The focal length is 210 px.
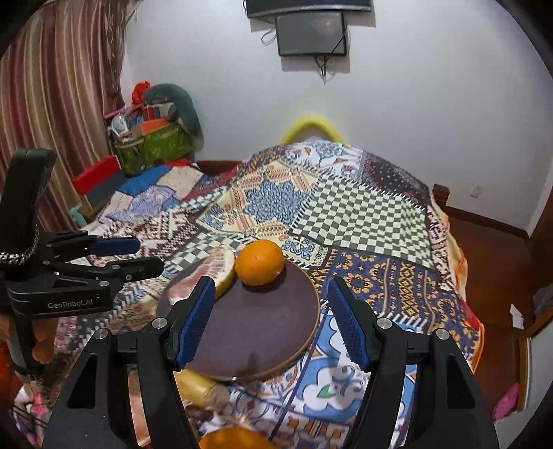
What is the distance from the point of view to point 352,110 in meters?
1.063

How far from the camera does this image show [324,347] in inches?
7.62

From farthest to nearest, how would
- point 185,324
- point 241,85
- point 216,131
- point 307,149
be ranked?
1. point 216,131
2. point 241,85
3. point 307,149
4. point 185,324

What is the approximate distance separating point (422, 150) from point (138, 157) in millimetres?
1952

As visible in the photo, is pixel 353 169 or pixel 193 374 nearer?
pixel 193 374

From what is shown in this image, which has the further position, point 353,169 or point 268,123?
point 268,123

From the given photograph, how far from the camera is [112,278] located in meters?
0.118

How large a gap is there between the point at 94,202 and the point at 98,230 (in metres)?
0.667

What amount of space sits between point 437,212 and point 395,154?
911mm

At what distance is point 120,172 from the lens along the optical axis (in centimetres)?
92.4

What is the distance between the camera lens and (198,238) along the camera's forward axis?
1.190 feet

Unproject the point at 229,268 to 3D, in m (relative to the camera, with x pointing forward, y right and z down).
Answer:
(0.274, -0.053, 0.052)

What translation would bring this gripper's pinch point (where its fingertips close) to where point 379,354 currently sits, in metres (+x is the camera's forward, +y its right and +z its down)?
(-0.070, 0.037, 0.008)

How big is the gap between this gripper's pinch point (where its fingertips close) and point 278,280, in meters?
0.140

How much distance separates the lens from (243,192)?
43.7 cm

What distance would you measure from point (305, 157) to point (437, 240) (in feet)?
1.202

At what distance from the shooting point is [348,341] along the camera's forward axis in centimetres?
7.7

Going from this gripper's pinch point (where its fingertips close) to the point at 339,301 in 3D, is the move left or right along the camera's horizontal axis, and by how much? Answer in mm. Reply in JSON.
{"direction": "right", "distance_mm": 32}

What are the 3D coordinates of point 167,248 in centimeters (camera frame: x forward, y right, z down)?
(33.1, -17.2, 3.2)

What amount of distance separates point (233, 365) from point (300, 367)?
2.56 inches

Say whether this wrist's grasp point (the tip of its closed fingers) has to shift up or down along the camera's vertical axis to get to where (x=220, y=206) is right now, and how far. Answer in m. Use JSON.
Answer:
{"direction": "up", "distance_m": 0.082}

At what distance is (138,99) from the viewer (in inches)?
54.26

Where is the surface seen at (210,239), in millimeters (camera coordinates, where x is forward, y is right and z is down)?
(350, -100, 18)

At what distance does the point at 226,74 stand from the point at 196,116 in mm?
409

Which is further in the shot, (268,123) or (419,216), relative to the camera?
(268,123)

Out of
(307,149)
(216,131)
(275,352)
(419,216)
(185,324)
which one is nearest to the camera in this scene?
(185,324)

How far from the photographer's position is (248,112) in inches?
51.39
